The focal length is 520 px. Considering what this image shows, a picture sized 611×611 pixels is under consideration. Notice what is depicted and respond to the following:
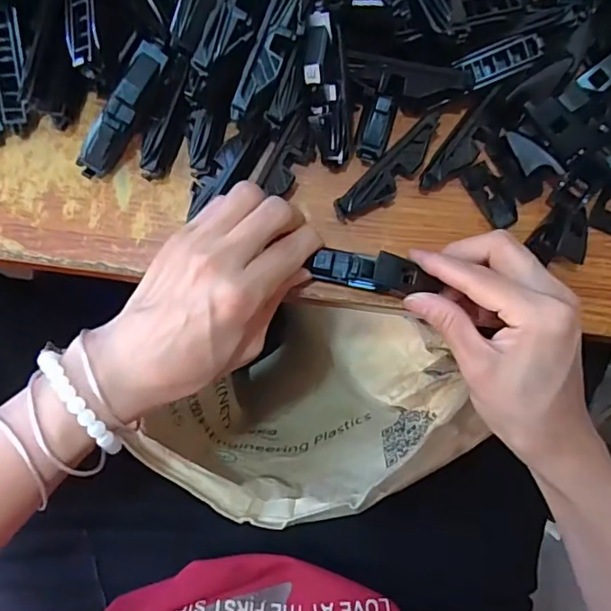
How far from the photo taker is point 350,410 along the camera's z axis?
53.7 cm

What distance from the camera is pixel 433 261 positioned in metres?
0.275

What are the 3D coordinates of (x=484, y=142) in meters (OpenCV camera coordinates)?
(0.108, -0.098, 0.312)

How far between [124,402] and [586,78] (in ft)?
1.039

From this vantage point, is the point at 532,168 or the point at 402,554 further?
the point at 402,554

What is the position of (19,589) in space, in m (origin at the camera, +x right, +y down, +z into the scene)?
(-0.195, 0.194, 0.353)

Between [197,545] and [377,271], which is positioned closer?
[377,271]

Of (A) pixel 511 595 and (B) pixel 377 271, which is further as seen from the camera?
(A) pixel 511 595

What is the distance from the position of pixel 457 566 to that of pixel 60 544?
0.317 m

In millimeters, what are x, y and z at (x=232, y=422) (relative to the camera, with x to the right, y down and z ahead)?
(-82, 133, 589)

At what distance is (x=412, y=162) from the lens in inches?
11.73

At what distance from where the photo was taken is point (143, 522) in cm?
38.0

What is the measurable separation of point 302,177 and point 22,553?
31.5 cm

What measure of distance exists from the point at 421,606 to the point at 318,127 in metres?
0.400

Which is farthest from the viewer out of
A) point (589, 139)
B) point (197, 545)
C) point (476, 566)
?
point (476, 566)

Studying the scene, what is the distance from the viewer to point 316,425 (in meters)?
0.548

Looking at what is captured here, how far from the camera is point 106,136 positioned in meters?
0.279

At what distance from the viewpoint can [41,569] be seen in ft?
1.161

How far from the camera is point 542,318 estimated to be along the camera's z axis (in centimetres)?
24.0

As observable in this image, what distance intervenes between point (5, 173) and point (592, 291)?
347 mm

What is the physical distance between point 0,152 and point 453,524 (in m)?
0.448

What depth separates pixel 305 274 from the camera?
0.928 feet

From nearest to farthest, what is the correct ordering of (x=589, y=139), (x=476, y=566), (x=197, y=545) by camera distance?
(x=589, y=139), (x=197, y=545), (x=476, y=566)
